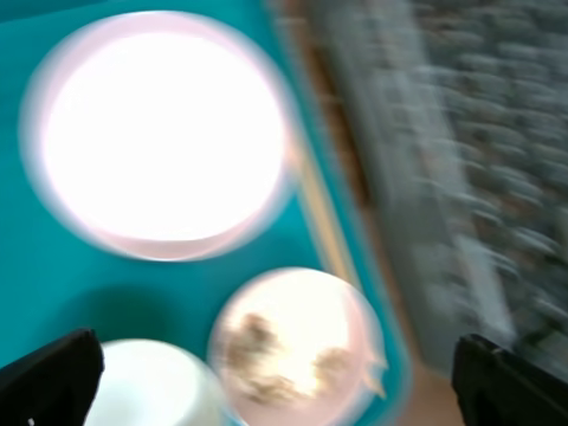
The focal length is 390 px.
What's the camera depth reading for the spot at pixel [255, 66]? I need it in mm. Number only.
319
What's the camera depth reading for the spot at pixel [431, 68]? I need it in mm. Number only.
357
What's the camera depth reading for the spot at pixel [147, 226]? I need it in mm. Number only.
288
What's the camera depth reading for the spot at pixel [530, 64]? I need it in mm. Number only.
388
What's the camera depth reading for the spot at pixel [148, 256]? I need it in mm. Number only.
280
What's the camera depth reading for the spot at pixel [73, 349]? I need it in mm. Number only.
83
